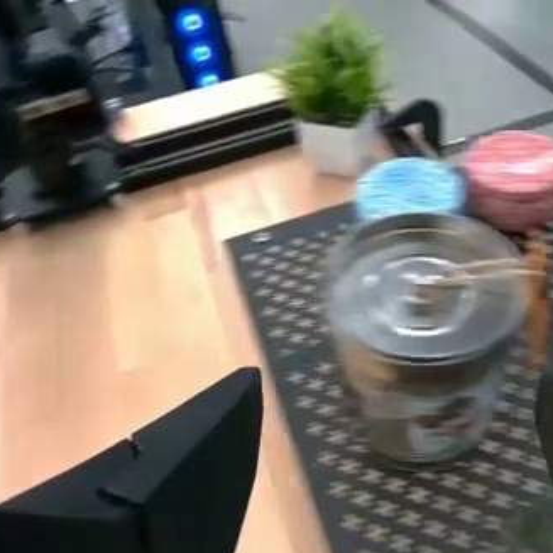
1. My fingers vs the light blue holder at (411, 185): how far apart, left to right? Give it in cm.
right by 2.2 cm
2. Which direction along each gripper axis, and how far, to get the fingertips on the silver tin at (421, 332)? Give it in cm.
right by 1.3 cm; down by 2.1 cm; forward by 8.1 cm
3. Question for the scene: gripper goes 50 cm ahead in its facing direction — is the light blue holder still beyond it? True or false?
false
